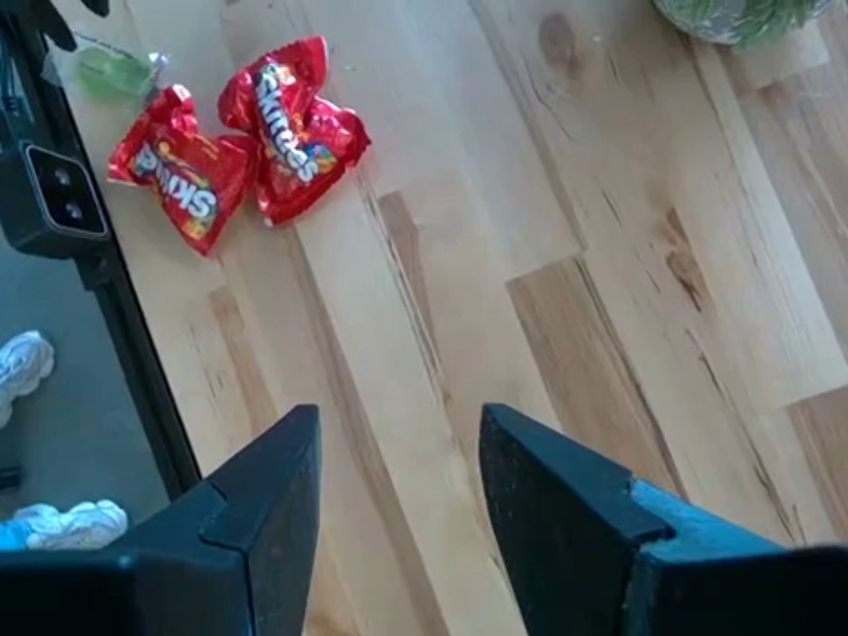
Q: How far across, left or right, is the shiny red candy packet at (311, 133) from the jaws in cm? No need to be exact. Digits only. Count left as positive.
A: +3
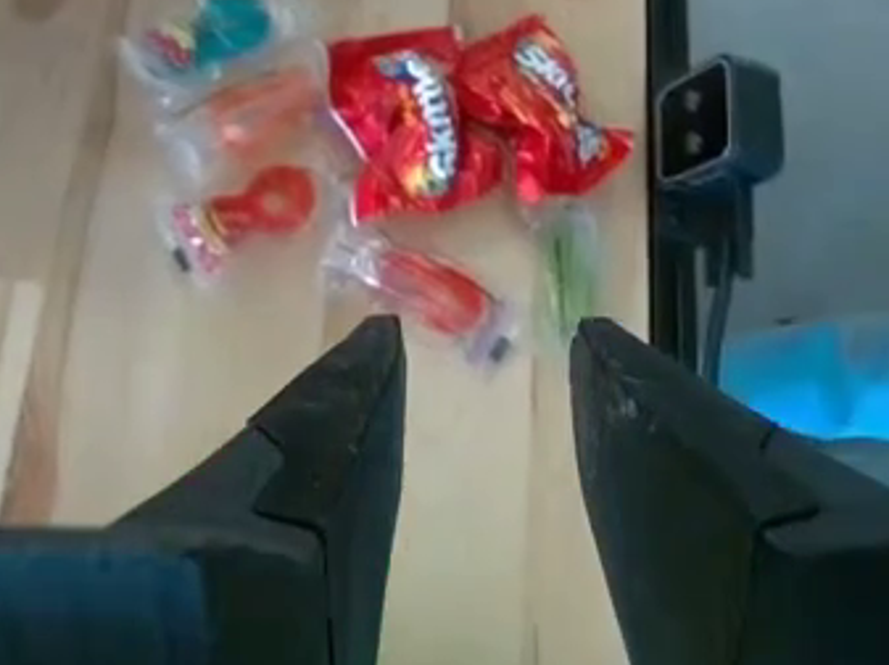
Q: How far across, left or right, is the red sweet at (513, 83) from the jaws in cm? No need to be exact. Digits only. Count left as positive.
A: -3
